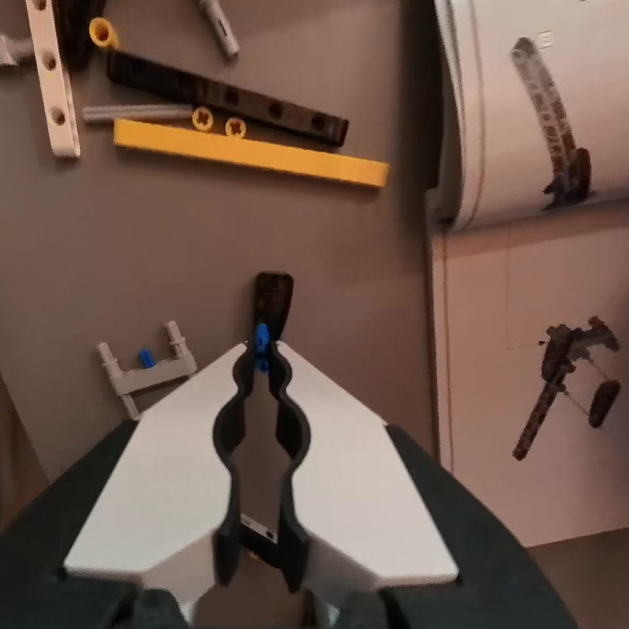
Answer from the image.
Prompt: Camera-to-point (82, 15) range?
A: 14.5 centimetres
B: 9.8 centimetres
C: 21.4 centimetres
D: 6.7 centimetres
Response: A

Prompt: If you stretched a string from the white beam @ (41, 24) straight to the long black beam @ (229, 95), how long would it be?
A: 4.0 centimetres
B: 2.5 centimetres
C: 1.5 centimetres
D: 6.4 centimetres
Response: D

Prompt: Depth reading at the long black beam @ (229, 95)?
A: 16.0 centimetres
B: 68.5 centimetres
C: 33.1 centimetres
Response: A

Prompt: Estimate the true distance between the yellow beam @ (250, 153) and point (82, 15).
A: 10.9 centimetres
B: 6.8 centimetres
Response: B

